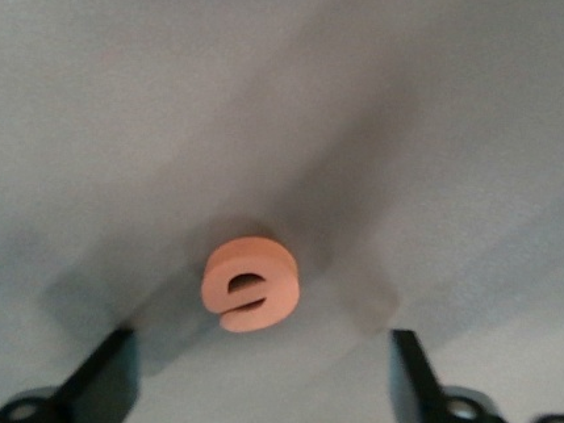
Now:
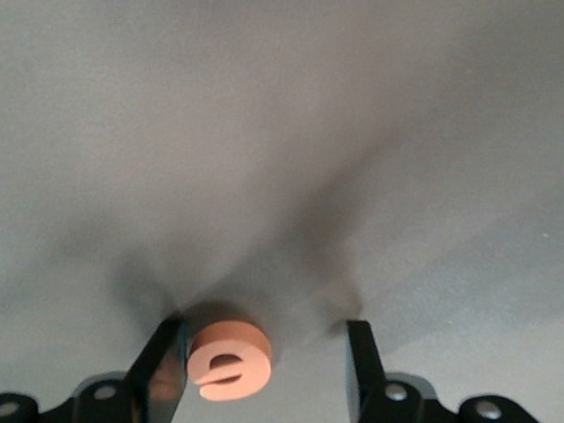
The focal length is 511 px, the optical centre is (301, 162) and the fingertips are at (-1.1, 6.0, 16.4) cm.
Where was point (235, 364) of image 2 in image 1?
[257, 285]
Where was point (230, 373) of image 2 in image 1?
[253, 297]
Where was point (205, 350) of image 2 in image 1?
[221, 270]
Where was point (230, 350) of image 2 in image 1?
[251, 268]
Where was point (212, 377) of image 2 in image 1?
[232, 303]
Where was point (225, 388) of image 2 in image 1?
[249, 315]
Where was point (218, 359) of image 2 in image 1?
[238, 280]
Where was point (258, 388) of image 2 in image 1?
[286, 312]
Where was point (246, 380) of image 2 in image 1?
[272, 304]
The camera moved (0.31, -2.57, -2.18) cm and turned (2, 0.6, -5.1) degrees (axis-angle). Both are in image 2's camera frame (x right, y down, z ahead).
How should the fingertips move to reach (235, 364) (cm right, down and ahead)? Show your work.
Same point in image 1: (257, 285)
Lens distortion: small
Corrected for the turn = (257, 285) rotated by (-2, -0.6, 5.1) degrees = (240, 299)
Parallax in y = 299 - 364 = -65 px
Pixels from centre = 299 - 162 = 137 px
Depth = (focal length * move down - pixels from centre * move ahead) / parallax = (511 * (-2.57) - 137 * (-2.18)) / (-65) = (-1313.27 - (-298.66)) / (-65) = -1014.61 / (-65) = 15.6 cm
Right of the camera = (x - centre x) * depth / focal length = (235 - 301) * 15.6 / 511 = -2.0 cm
Down from the camera = (y - centre y) * depth / focal length = (364 - 162) * 15.6 / 511 = 6.2 cm
Offset = (right, down, depth) - fingertips = (-2.0, 6.2, 15.6) - (-1.1, 6.0, 16.4) = (-0.9, 0.2, -0.8) cm
Between the fingers? yes
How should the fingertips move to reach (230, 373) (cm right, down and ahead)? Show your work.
Same point in image 1: (253, 297)
Lens distortion: small
Corrected for the turn = (253, 297) rotated by (-2, -0.6, 5.1) degrees = (234, 311)
Parallax in y = 311 - 373 = -62 px
Pixels from centre = 311 - 162 = 149 px
Depth = (focal length * move down - pixels from centre * move ahead) / parallax = (511 * (-2.57) - 149 * (-2.18)) / (-62) = (-1313.27 - (-324.82)) / (-62) = -988.45 / (-62) = 15.9 cm
Right of the camera = (x - centre x) * depth / focal length = (230 - 301) * 15.9 / 511 = -2.2 cm
Down from the camera = (y - centre y) * depth / focal length = (373 - 162) * 15.9 / 511 = 6.6 cm
Offset = (right, down, depth) - fingertips = (-2.2, 6.6, 15.9) - (-1.1, 6.0, 16.4) = (-1.1, 0.6, -0.5) cm
Between the fingers? yes
